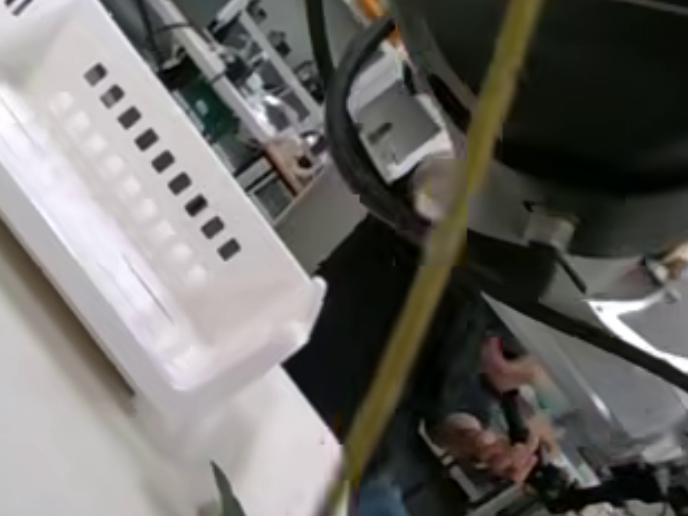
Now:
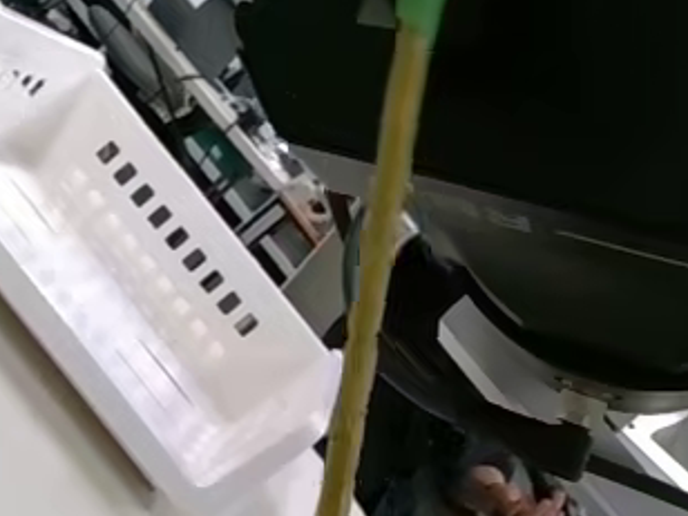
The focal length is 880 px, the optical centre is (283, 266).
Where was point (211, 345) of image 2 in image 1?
[194, 268]
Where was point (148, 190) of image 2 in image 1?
[135, 113]
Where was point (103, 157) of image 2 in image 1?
[91, 79]
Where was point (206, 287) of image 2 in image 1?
[191, 211]
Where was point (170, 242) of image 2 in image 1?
[156, 165]
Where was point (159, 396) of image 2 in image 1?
[142, 313]
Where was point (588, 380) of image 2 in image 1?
[560, 190]
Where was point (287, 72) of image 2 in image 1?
out of view
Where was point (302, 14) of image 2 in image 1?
out of view
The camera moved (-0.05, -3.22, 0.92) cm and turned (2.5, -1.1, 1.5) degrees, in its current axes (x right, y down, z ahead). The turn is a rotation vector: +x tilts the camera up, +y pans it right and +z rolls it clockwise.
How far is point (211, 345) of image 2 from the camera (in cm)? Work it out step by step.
In image 1: (194, 268)
Lens distortion: small
Corrected for the turn = (194, 268) rotated by (-2.5, 1.1, -1.5) degrees = (212, 308)
Parallax in y = 308 − 345 = -37 px
Pixels from centre = 308 − 266 = 42 px
Depth = (focal length × move down − pixels from centre × move ahead) / parallax = (880 × (-3.22) − 42 × 0.92) / (-37) = (-2833.6 − 38.64) / (-37) = -2872.24 / (-37) = 77.6 cm
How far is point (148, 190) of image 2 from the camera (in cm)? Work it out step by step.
In image 1: (135, 113)
Lens distortion: small
Corrected for the turn = (135, 113) rotated by (-2.5, 1.1, -1.5) degrees = (150, 156)
Parallax in y = 156 − 190 = -34 px
Pixels from centre = 156 − 266 = -110 px
Depth = (focal length × move down − pixels from centre × move ahead) / parallax = (880 × (-3.22) − (-110) × 0.92) / (-34) = (-2833.6 − (-101.2)) / (-34) = -2732.4 / (-34) = 80.4 cm
